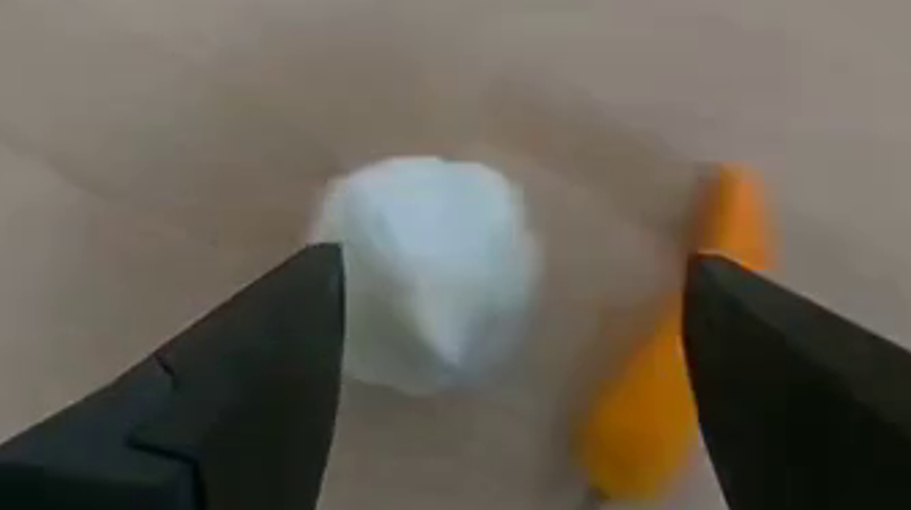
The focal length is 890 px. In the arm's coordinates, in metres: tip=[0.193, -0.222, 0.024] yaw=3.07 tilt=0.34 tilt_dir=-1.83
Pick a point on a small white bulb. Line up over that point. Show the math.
Small white bulb: at (435, 265)
Where the gripper would land: (507, 254)
Error right in the picture ≈ -0.011 m
Error up in the picture ≈ -0.001 m
Picture right, in the arm's axes = (cos(yaw), sin(yaw)) = (cos(3.07), sin(3.07)) = (-0.997, 0.072)
Picture up, in the arm's axes = (-sin(yaw), cos(yaw)) = (-0.072, -0.997)
Move = error right * picture right + error up * picture up = -0.011 * (-0.997, 0.072) + (-0.001) * (-0.072, -0.997) = (0.011, 0.000) m
Goal = tip + move = (0.193, -0.222) + (0.011, 0.000) = (0.204, -0.222) m
Distance to move = sqrt(0.011^2 + 0.000^2) = 0.011 m
Lined up before moving (within 0.02 m)? 0.011 < 0.02, so yes
